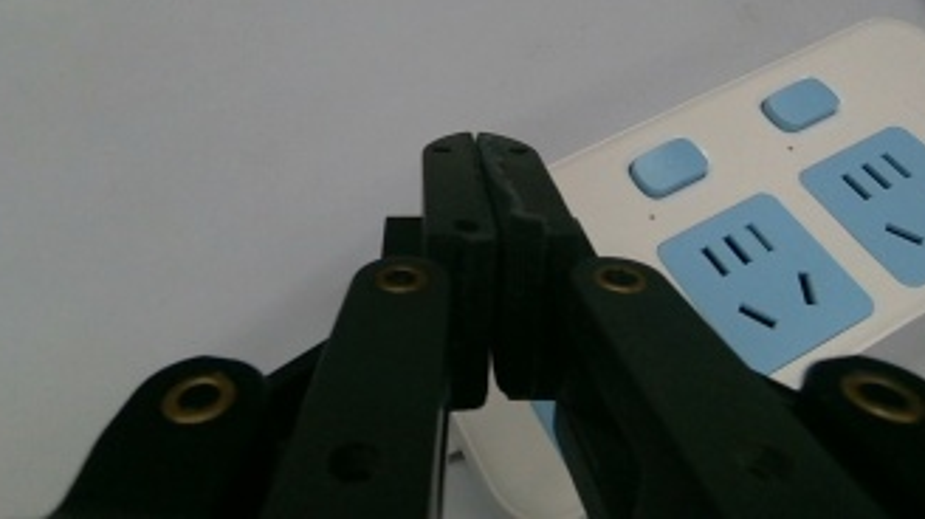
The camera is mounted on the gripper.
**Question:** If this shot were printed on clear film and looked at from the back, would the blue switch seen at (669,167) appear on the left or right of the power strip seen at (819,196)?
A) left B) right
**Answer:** B)

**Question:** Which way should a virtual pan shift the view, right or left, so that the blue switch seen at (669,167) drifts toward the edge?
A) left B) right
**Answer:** A)

